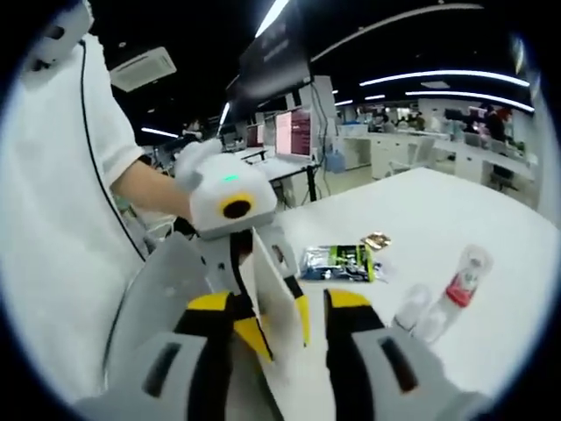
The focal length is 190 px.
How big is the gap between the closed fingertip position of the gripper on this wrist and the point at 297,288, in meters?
0.03

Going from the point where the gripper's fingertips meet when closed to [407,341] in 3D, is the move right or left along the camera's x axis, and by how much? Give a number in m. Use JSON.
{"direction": "right", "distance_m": 0.040}

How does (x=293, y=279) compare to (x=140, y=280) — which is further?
(x=140, y=280)

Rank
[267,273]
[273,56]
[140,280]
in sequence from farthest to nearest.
[273,56], [140,280], [267,273]

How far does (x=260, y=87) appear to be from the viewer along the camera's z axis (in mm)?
709

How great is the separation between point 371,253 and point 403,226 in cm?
15.6

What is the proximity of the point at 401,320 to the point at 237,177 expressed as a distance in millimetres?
215

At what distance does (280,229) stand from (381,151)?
288.7 centimetres

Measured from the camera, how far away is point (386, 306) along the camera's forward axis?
0.24 m

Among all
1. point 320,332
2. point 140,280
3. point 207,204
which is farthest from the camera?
point 320,332

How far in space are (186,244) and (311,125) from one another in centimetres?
59.9

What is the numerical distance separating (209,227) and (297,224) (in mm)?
436

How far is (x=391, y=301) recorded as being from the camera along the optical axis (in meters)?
0.24

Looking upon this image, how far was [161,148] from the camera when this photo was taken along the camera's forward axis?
4178 millimetres

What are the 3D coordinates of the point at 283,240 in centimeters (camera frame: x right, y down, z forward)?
(0.5, 3.0, 17.7)

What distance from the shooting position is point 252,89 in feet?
2.59

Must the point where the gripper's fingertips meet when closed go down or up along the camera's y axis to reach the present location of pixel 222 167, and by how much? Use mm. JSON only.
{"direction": "up", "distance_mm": 88}

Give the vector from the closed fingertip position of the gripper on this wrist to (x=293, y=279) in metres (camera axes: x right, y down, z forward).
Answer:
(0.002, 0.008, 0.032)

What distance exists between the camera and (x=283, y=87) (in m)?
0.57

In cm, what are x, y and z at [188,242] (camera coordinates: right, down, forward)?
(-17.2, 6.3, 31.8)

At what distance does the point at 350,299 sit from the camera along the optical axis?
0.289 ft

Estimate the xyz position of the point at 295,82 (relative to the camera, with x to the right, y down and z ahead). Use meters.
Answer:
(0.056, -0.422, 0.502)

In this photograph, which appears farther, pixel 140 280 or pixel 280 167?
pixel 280 167

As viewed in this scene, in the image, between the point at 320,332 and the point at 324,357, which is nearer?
the point at 324,357

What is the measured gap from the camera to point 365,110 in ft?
14.17

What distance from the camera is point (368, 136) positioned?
279.3 cm

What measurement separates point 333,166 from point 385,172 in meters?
1.23
